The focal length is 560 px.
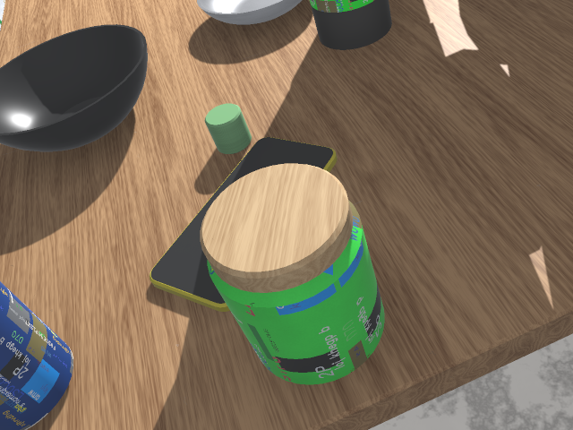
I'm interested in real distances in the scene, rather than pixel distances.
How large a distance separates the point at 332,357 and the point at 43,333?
0.580 ft

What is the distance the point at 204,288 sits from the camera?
1.237 ft

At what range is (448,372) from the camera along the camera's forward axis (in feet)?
1.00

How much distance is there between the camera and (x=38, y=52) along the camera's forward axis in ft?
2.00

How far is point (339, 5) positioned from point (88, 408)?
39.3cm

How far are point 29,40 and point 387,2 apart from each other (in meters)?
0.50

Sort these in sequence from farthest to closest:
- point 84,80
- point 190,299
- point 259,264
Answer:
point 84,80
point 190,299
point 259,264

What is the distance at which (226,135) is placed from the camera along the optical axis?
0.47m

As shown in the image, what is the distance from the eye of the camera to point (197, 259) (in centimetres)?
39.7

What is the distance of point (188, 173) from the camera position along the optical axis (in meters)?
0.48

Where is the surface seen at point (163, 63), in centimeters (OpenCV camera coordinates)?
(-13.6, -16.9, 63.4)

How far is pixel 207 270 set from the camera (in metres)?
0.39

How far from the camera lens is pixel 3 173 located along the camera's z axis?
1.842ft

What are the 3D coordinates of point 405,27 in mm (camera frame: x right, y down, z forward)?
(118, -186, 552)

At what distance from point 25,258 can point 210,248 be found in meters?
0.26

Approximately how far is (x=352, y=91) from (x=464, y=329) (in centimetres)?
26.0

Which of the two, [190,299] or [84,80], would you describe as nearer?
[190,299]

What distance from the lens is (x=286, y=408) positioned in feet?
1.02

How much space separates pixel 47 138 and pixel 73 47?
6.48 inches

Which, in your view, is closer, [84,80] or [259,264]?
[259,264]

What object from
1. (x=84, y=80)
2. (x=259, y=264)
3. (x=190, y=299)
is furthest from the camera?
(x=84, y=80)

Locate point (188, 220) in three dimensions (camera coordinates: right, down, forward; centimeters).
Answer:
(-7.6, 0.5, 44.1)
